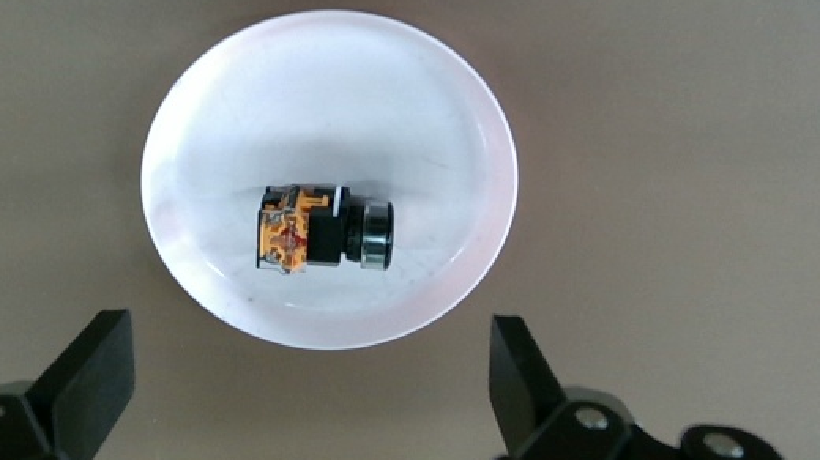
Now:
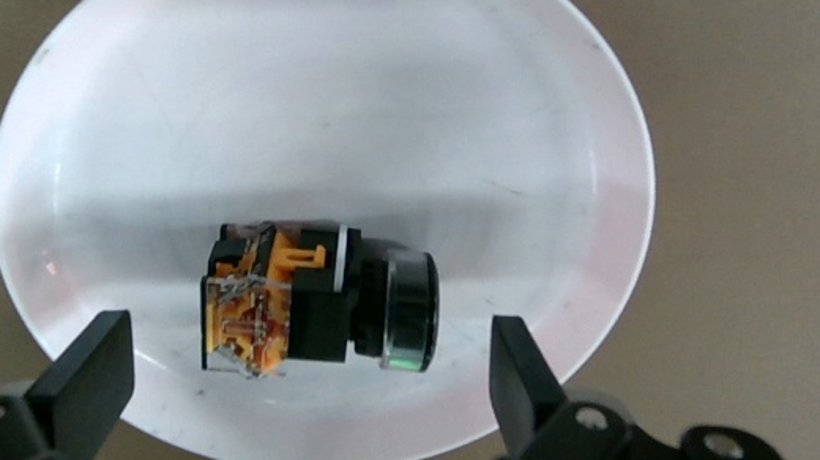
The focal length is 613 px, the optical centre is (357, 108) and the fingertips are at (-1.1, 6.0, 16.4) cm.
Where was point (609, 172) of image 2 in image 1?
[495, 152]
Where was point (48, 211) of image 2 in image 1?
[167, 176]
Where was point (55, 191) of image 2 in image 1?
[173, 164]
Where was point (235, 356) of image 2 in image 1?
[276, 260]
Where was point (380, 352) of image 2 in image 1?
[360, 257]
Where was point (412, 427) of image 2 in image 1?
[382, 319]
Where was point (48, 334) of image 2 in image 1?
[165, 250]
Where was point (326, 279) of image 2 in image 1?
[328, 211]
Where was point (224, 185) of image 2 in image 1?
[269, 161]
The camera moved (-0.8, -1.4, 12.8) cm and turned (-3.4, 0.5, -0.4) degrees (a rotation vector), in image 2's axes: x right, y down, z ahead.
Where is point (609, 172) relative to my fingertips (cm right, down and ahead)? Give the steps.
Same point in image 1: (495, 152)
Lens distortion: small
With the camera's turn undone = (495, 152) rotated by (3.4, -0.5, 0.4) degrees = (489, 116)
Shift in x = 489 - 609 = -120 px
Pixels from centre = 489 - 357 = 132 px
Depth = (focal length * move right - pixels from centre * move ahead) / shift = (613 * (-0.8) - 132 * 12.8) / (-120) = (-490.4 - 1689.6) / (-120) = -2180 / (-120) = 18.2 cm
Right of the camera = (x - centre x) * depth / focal length = (609 - 357) * 18.2 / 613 = 7.5 cm
Down from the camera = (y - centre y) * depth / focal length = (172 - 108) * 18.2 / 613 = 1.9 cm
From the fingertips = (right, down, depth) - fingertips = (7.5, 1.9, 18.2) - (-1.1, 6.0, 16.4) = (8.6, -4.1, 1.8) cm
Would the fingertips close on that exact spot? no
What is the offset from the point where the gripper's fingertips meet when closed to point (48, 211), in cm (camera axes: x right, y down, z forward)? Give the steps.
Same point in image 1: (167, 176)
Lens distortion: small
With the camera's turn undone = (167, 176) rotated by (3.4, -0.5, 0.4) degrees = (162, 138)
Shift in x = 162 - 48 = 114 px
Pixels from centre = 162 - 357 = -195 px
Depth = (focal length * move right - pixels from centre * move ahead) / shift = (613 * (-0.8) - (-195) * 12.8) / 114 = (-490.4 - (-2496)) / 114 = 2005.6 / 114 = 17.6 cm
Right of the camera = (x - centre x) * depth / focal length = (48 - 357) * 17.6 / 613 = -8.9 cm
Down from the camera = (y - centre y) * depth / focal length = (211 - 108) * 17.6 / 613 = 3.0 cm
From the fingertips = (right, down, depth) - fingertips = (-8.9, 3.0, 17.6) - (-1.1, 6.0, 16.4) = (-7.8, -3.0, 1.2) cm
Would the fingertips close on that exact spot? no
